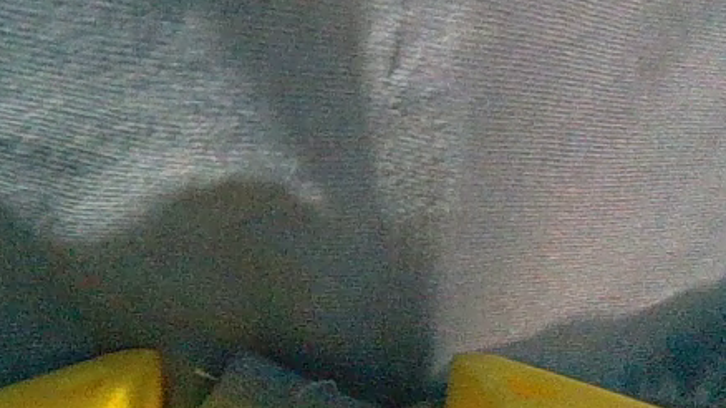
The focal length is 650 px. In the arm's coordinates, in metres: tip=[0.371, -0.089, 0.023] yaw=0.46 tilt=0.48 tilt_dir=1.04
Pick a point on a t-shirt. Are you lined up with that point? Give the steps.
T-shirt: at (428, 0)
Going straight down, the gripper lands at: (302, 384)
Offset right in the image ≈ 0.025 m
Offset up in the image ≈ 0.055 m
Image right, in the arm's axes = (cos(yaw), sin(yaw)) = (cos(0.46), sin(0.46)) = (0.896, 0.444)
Image up, in the arm's axes = (-sin(yaw), cos(yaw)) = (-0.444, 0.896)
Move = offset right · image right + offset up · image up = 0.025 · (0.896, 0.444) + 0.055 · (-0.444, 0.896) = (-0.002, 0.060) m
Goal = tip + move = (0.371, -0.089) + (-0.002, 0.060) = (0.369, -0.029) m
Length of the move = √((-0.002)² + 0.060²) = 0.060 m
Lined up (within 0.02 m)? 0.060 ≥ 0.02, so no
